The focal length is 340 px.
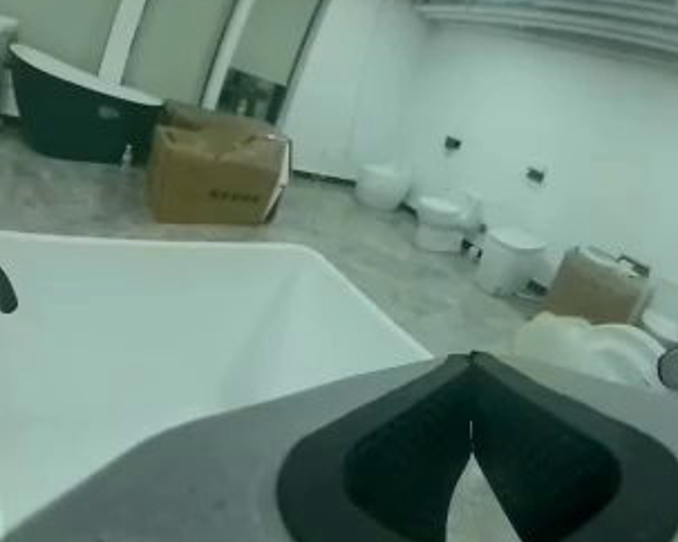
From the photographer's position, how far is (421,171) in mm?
3910

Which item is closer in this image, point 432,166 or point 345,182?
point 432,166

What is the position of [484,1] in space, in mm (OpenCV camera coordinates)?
(1433, -3006, 2756)

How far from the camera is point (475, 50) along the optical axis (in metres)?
3.169

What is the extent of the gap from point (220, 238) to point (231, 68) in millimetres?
2044

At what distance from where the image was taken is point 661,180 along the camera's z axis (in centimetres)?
184.3

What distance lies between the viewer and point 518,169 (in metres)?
2.912

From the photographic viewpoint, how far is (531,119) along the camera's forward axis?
8.944 feet

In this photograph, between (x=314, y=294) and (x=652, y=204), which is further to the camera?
(x=652, y=204)

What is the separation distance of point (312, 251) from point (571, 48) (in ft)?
10.693

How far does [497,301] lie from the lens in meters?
2.482

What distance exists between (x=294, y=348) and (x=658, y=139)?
3.052 metres

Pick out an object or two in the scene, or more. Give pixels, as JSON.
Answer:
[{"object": "bathtub", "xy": [135, 332]}]

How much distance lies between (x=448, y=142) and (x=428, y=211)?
3.991 feet

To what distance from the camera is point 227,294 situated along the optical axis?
1.039 meters

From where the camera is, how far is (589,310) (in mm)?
1838

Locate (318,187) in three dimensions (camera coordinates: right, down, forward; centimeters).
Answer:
(-25.3, -93.4, 387.8)

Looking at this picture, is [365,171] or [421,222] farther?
[365,171]
